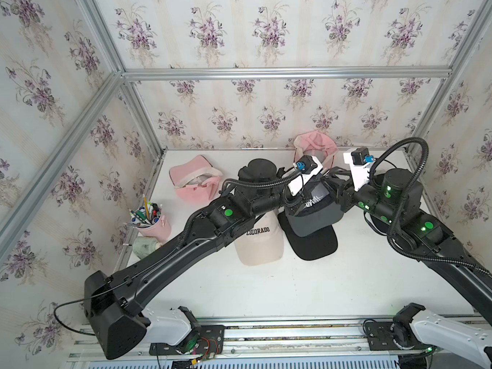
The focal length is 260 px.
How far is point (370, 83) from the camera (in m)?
1.049
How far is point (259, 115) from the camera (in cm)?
116.2
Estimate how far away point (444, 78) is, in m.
0.989
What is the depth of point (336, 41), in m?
0.928
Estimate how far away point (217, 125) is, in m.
1.185
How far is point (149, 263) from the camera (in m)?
0.428
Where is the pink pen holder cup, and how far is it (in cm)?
(148, 219), 90.6 cm
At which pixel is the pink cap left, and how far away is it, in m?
(197, 180), 1.105 m
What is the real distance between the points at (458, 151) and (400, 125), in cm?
27.4
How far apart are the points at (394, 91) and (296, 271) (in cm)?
80.2
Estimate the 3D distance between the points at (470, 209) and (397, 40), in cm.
64.4
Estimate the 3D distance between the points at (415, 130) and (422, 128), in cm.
3.6
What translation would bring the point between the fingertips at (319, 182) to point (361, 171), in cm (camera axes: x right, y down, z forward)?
8.0, -2.5, -8.3
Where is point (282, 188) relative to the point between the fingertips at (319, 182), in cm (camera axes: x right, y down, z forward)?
-9.3, 1.1, -8.3
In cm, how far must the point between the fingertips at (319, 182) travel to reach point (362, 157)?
13.9
